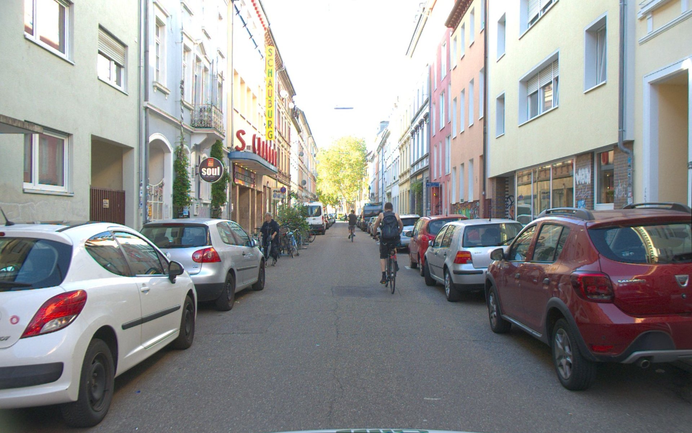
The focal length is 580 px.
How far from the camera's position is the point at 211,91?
1023 inches

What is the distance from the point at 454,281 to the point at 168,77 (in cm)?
1345

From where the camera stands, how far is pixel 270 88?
41.8m

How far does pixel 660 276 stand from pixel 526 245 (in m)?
2.11

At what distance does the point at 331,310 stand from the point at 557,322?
4.46 meters

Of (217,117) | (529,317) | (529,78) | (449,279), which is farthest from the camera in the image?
(217,117)

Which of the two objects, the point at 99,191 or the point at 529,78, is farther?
the point at 529,78

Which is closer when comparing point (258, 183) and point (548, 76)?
point (548, 76)

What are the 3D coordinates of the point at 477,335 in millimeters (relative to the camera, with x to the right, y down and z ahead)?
(1653, 1537, 7668)

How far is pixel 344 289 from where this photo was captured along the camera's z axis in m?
12.2

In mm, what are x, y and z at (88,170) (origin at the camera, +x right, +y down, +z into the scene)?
(-6143, -954, 13556)

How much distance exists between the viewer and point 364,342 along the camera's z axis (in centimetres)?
711

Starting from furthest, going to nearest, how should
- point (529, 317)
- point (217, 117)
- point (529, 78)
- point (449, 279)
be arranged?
point (217, 117)
point (529, 78)
point (449, 279)
point (529, 317)

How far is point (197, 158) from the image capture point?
23640 millimetres

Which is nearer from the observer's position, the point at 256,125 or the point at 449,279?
the point at 449,279

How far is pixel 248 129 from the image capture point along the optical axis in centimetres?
3514

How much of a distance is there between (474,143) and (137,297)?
22.1 metres

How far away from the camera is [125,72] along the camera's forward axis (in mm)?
16118

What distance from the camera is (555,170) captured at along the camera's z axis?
20.0 meters

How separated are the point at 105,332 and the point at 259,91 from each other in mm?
36512

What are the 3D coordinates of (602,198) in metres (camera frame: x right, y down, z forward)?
(6.00, -0.32, 13.91)

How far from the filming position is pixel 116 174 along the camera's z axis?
16.9 meters

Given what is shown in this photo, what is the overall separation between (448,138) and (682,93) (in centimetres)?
2249
